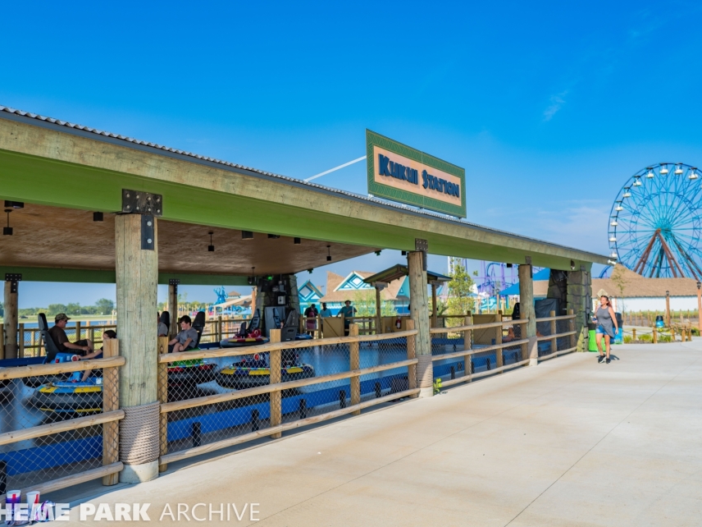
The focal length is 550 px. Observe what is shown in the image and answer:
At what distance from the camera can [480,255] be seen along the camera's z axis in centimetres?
1298

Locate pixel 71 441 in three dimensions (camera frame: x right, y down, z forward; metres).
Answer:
(-2.79, 1.77, 5.55)

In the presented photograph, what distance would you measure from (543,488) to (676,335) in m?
22.2

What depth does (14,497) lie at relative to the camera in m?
4.05

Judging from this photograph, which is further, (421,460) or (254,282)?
(254,282)

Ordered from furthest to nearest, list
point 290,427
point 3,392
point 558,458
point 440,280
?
point 440,280 → point 3,392 → point 290,427 → point 558,458

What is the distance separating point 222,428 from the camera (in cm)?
652

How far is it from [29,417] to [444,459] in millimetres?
5639

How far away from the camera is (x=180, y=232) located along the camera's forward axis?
36.2ft

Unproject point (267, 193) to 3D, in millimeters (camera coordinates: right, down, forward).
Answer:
(-922, -778, 6098)

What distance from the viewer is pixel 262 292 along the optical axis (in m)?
20.8

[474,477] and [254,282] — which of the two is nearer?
[474,477]

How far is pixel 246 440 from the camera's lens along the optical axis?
19.7ft

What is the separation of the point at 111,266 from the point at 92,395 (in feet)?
31.7

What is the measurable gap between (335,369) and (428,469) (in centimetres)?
643

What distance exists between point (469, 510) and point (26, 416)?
20.7 feet

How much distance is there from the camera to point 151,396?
5111 mm

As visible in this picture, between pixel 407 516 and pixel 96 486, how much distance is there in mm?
2809

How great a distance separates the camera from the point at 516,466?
518 centimetres

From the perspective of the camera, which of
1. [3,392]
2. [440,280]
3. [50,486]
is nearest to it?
[50,486]

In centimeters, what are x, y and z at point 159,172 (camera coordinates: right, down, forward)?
(-174, -82, 501)

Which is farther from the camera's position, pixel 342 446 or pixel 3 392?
pixel 3 392

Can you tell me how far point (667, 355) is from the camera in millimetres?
14699
